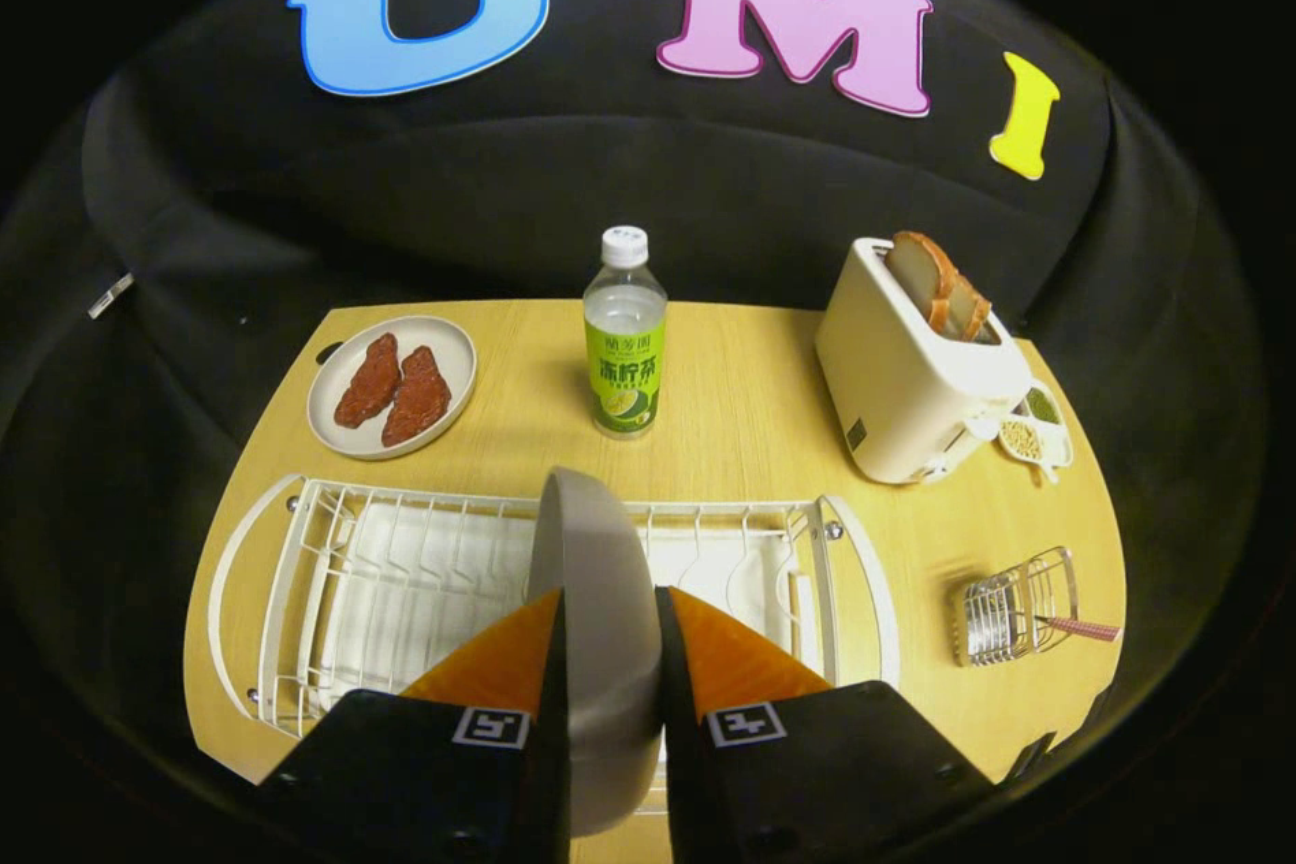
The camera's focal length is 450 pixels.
Check which of the lidded green-label drink bottle at <624, 332> and the wooden table at <744, 412> is farther from the camera.
Looks like the wooden table.
How wide is the lidded green-label drink bottle at <624, 332> where the fingers would close on it?
Somewhere near 5.6 cm.
Can you measure the lidded green-label drink bottle at <624, 332> to the wooden table at <744, 412>?
Approximately 19.2 cm.
Please tell me the depth of the dish rack at <334, 574> as seen from the camera.
It's 30.7 cm away.
Say the depth of the toaster at <912, 379>.
It's about 28.7 cm away.
